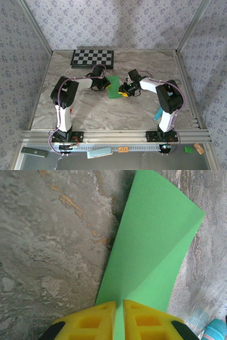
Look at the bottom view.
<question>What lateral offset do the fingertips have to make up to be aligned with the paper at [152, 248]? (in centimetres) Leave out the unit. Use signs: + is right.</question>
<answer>2.5</answer>
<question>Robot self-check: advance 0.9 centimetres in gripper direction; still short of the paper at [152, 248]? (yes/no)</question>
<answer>yes</answer>
